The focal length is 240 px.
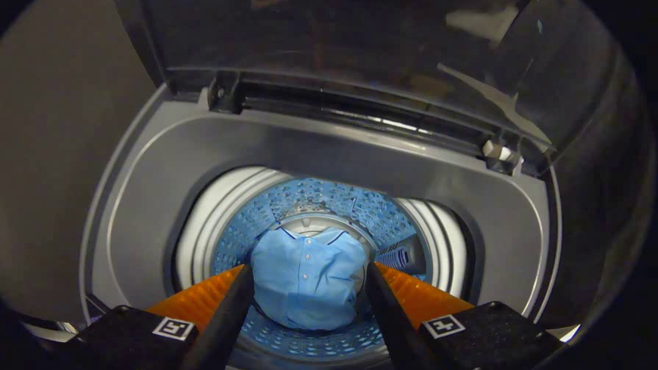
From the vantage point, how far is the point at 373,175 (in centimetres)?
21.1

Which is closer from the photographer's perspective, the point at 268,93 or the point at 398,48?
the point at 398,48

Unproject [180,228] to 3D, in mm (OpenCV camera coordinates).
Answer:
(-145, 53, 197)

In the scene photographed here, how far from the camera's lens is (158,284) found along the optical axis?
147 millimetres

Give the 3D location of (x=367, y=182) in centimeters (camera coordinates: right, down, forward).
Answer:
(3.7, -0.3, 22.0)

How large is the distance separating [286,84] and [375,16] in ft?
0.32

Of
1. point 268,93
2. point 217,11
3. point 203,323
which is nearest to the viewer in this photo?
point 203,323

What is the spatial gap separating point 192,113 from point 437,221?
0.26 m

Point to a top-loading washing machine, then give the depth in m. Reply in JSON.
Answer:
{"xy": [151, 196], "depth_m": 0.160}

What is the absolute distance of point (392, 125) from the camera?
19.0cm

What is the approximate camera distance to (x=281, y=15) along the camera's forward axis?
11.3 centimetres

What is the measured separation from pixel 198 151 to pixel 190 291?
146 mm

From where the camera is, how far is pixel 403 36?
0.389ft

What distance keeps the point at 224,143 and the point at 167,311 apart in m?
0.17

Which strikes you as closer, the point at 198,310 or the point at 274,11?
the point at 198,310

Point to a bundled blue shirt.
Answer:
(306,299)

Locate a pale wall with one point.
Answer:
[41,144]

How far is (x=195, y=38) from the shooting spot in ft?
0.42

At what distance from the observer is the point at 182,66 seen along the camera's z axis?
0.15 metres

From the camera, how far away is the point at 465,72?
0.433 ft
